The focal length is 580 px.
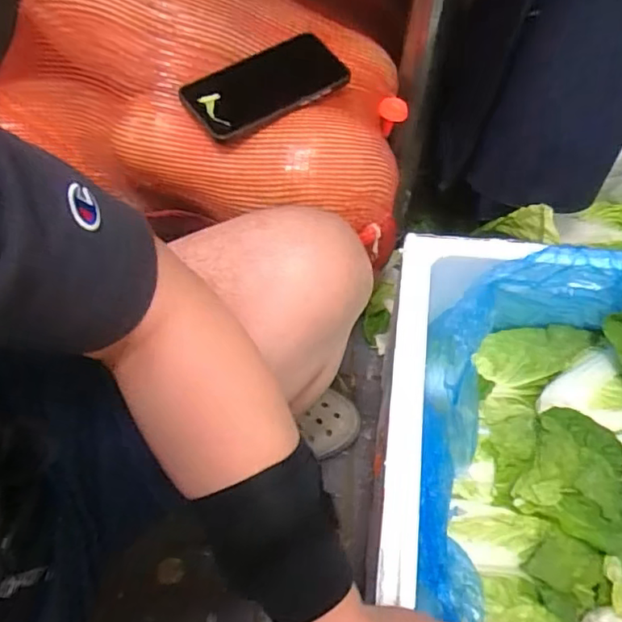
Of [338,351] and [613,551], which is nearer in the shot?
[338,351]

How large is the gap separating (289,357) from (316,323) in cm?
3.1

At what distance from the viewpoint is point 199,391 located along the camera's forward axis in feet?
1.06

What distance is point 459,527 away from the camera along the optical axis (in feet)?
1.93

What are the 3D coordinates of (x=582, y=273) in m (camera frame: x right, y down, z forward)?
(0.295, -0.041, 0.607)

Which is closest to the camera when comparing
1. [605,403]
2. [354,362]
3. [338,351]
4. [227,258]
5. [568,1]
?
[227,258]

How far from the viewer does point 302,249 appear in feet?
1.25

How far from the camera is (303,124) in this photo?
57.4 cm

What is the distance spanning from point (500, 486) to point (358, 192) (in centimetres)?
35.1

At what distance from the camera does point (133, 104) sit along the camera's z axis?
58.1 cm

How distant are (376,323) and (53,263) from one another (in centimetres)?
67.8

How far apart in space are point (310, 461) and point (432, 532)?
0.20 metres

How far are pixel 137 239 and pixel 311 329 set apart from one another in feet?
0.44

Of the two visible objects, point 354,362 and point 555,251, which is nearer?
point 555,251

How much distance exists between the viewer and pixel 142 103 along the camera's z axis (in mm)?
576

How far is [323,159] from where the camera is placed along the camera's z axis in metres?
0.57

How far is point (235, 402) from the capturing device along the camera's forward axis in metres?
0.32

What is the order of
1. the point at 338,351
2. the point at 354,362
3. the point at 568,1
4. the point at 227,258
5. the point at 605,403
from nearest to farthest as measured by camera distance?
1. the point at 227,258
2. the point at 338,351
3. the point at 568,1
4. the point at 605,403
5. the point at 354,362

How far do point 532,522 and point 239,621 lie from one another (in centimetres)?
37.8

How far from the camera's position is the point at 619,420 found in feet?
2.09

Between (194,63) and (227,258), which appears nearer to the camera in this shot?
(227,258)

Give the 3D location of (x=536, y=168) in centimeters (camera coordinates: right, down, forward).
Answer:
(26.9, -17.1, 67.0)

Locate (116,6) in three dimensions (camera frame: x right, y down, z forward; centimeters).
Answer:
(-19.0, -29.9, 57.6)
